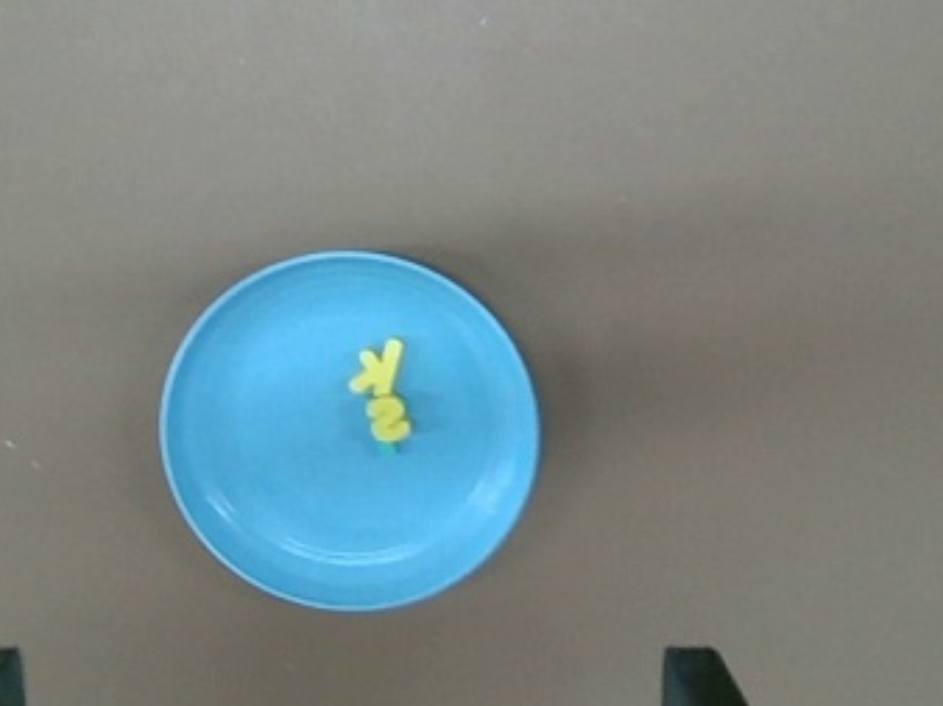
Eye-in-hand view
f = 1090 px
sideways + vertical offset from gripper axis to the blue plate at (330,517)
Left 3.7 cm; down 11.4 cm

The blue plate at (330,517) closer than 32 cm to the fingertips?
No

